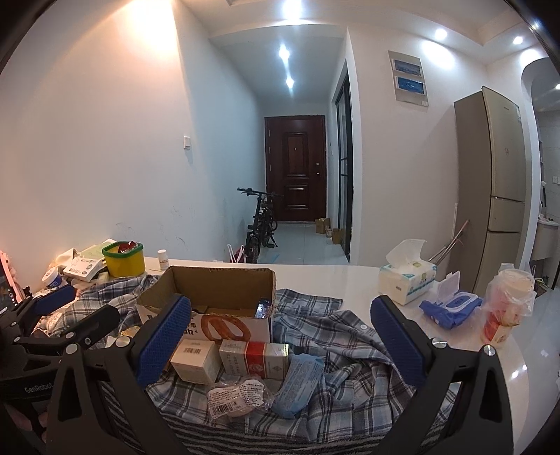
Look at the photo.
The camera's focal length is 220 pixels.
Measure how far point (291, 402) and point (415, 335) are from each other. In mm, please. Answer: 184
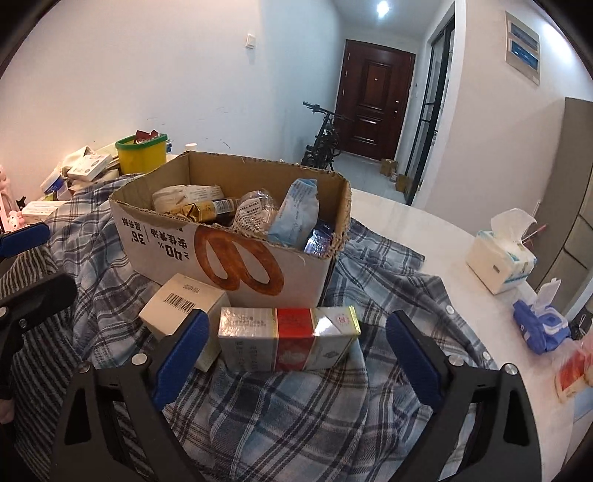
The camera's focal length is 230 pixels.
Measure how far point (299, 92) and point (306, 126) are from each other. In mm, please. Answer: 544
